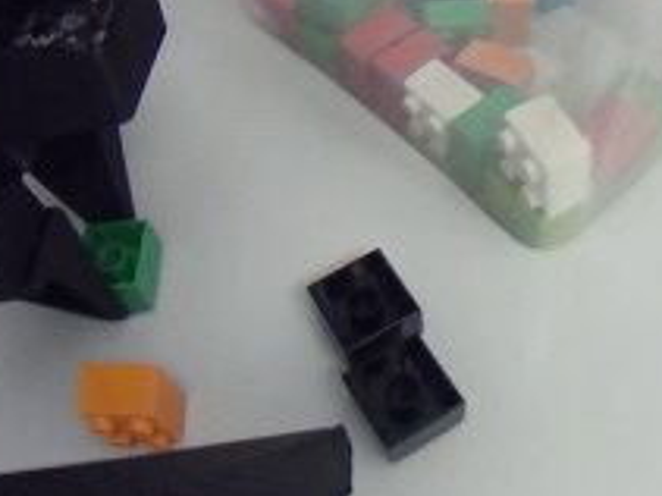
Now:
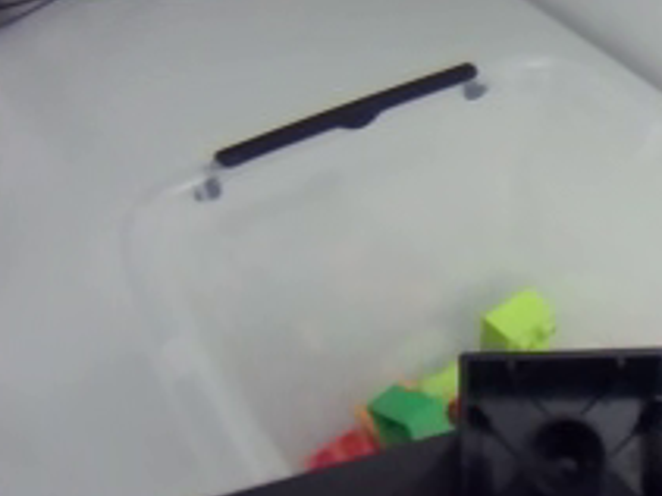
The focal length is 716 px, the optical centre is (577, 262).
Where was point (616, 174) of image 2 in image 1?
out of view
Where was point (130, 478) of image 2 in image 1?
hidden
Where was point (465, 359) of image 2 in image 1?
moved
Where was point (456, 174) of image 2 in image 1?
out of view
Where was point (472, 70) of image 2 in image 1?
out of view
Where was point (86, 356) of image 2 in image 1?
out of view
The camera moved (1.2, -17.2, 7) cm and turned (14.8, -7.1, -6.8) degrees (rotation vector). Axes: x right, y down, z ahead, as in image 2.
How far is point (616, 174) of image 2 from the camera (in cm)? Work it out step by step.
Match in image 1: out of view, so can't triangulate
Depth by eye ≈ 28.0 cm
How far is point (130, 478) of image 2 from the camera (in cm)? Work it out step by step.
Match in image 1: hidden, so can't triangulate
Depth by eye ≈ 30.7 cm
